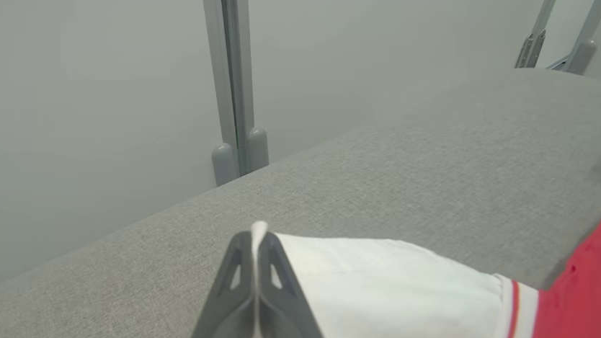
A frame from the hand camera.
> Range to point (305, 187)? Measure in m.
0.292 m
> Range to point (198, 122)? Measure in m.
0.547 m
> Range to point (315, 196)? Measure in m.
0.280 m
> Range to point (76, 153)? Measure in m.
0.440 m
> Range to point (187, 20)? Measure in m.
0.465 m
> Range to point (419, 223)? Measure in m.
0.248 m
